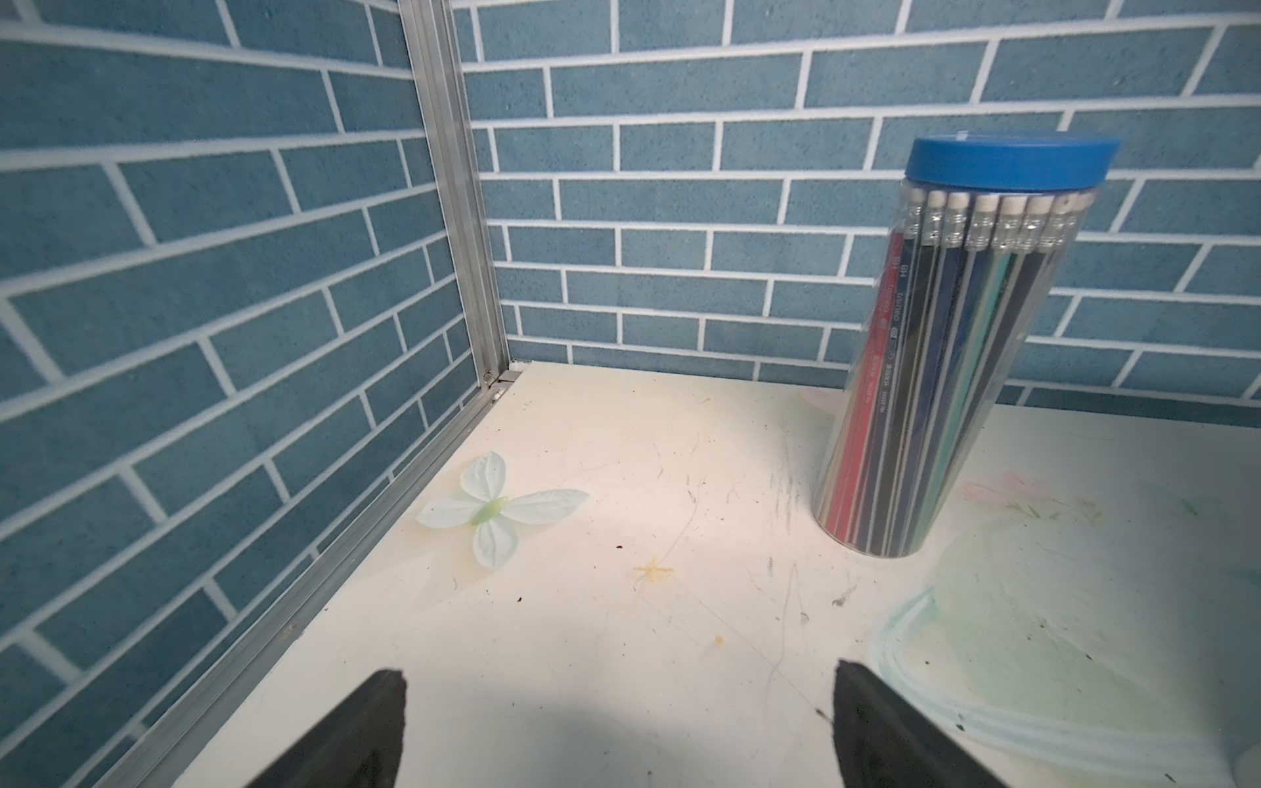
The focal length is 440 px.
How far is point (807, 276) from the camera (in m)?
0.412
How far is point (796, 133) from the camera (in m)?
0.362
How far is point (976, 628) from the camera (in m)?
0.233
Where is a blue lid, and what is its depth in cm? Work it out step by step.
Location: (995, 162)
Opposite edges: (1012, 134), (1012, 190)
Apparent span = 190 - 134 = 56 px
Real span ≈ 2.0 cm
Depth = focal length * real span / apparent span = 440 * 2.0 / 56 = 15.7 cm
